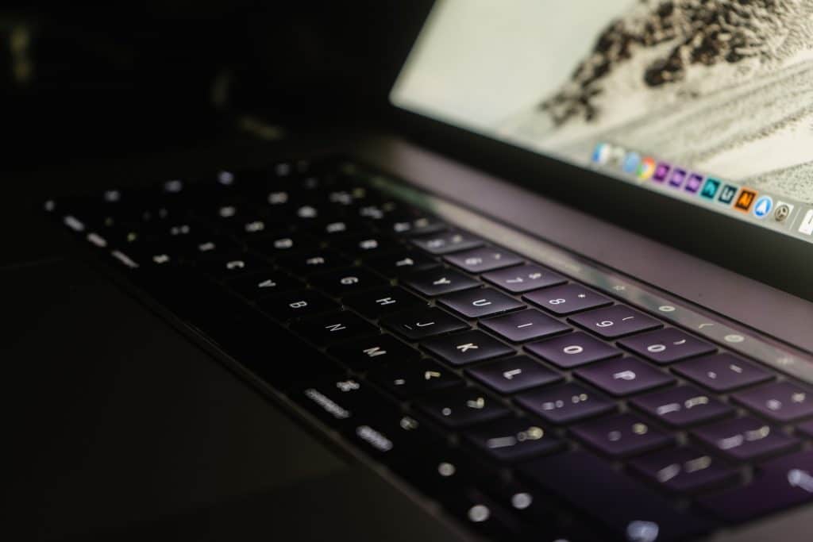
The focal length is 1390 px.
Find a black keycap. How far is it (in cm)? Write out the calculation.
Position in the image: (681, 406)
Endpoints: (629, 401), (734, 409)
Size in pixels = sqrt((734 - 629)**2 + (409 - 401)**2) = 105 px
True size ~ 2.2 cm
Depth = focal length * true size / size in pixels = 1390 * 2.2 / 105 = 29.1 cm
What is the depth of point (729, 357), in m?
0.31
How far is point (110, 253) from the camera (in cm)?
36.2
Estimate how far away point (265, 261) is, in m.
0.36
